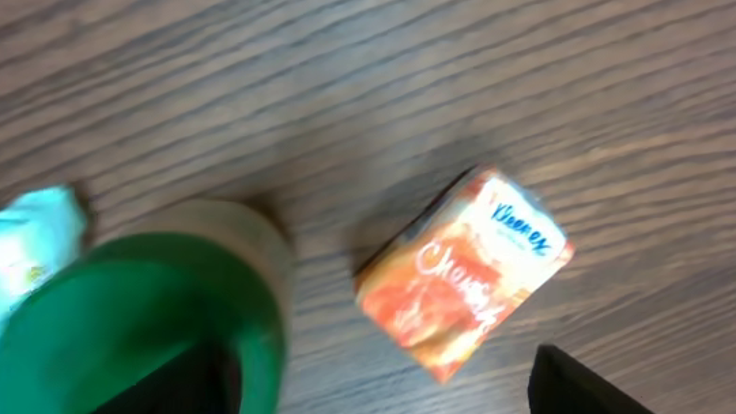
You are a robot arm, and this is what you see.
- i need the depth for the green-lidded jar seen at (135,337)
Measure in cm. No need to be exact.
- I'd say 10 centimetres.
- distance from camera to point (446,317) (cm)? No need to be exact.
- Depth: 17 centimetres.
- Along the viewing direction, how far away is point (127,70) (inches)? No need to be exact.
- Point (127,70) sits about 7 inches away.
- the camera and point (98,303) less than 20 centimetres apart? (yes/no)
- Yes.
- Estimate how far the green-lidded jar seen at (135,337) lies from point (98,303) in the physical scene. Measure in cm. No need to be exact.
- Somewhere around 1 centimetre.
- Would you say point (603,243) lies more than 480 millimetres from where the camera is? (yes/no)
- No.
